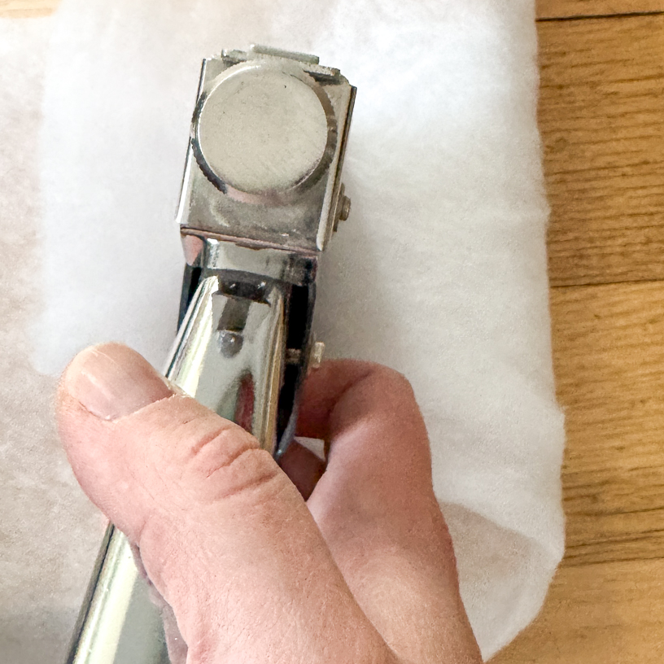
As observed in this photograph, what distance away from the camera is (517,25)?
265mm

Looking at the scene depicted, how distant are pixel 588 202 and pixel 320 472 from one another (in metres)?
0.12

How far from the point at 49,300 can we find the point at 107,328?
19mm

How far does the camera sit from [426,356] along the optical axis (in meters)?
0.26

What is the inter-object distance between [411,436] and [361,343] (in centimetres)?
4

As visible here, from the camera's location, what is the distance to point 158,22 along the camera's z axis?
0.25 metres

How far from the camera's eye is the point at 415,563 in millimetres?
204

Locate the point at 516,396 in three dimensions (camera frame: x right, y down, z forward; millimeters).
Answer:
(54, 19, 260)

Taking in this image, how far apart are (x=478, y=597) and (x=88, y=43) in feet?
0.66

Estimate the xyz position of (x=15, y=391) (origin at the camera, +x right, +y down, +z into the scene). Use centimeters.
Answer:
(-9, 2, 25)

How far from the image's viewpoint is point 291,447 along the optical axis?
9.8 inches

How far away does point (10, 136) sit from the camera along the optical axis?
0.25m

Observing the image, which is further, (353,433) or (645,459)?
(645,459)

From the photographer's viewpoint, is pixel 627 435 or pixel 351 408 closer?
pixel 351 408

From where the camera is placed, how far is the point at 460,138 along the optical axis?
0.26m

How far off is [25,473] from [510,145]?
6.7 inches

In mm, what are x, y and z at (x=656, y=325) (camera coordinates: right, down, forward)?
(102, -2, 276)

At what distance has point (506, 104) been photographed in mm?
260

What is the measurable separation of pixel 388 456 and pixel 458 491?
0.17 feet

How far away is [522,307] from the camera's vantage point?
0.86ft
